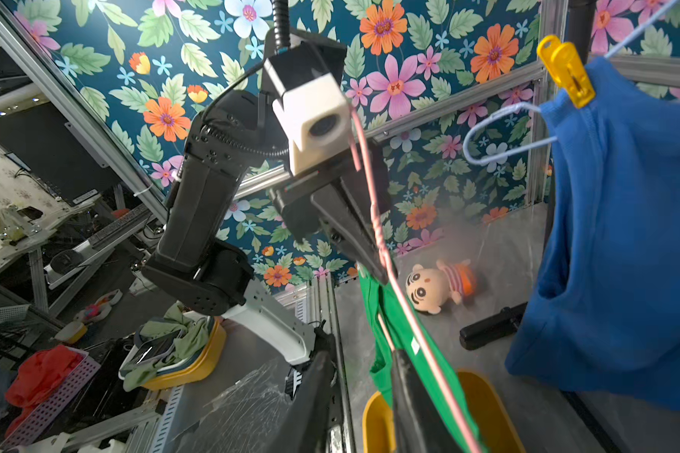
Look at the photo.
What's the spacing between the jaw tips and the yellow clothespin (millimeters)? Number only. 215
